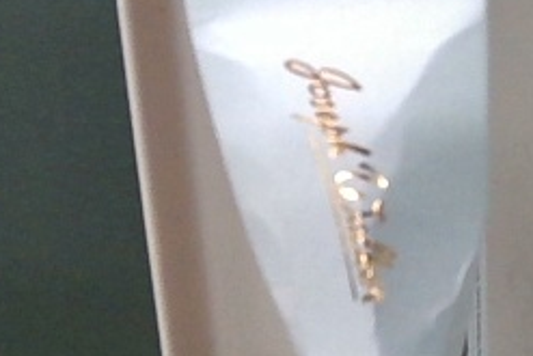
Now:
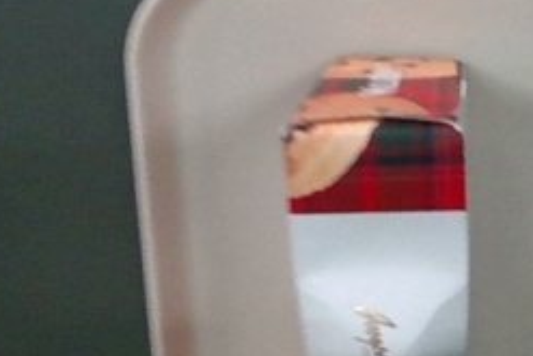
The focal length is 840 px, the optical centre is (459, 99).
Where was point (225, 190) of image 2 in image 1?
hidden
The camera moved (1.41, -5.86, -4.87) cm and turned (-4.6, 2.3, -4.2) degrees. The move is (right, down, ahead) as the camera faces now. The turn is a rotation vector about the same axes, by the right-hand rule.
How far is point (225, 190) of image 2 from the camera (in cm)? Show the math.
Match in image 1: hidden, so can't triangulate
Depth by eye ≈ 25.3 cm
